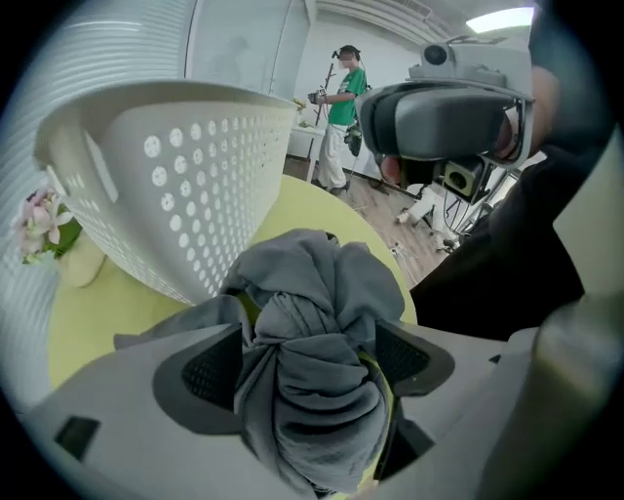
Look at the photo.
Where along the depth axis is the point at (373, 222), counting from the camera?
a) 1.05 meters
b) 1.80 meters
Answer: b)
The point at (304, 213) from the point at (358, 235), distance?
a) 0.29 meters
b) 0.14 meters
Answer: b)
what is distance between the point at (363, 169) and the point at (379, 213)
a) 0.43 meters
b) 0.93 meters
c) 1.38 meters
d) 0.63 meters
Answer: c)
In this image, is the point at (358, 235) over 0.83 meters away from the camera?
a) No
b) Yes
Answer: a)
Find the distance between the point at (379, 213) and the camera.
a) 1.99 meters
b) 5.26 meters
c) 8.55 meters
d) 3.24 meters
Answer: a)
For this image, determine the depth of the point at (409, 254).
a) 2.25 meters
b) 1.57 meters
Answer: b)
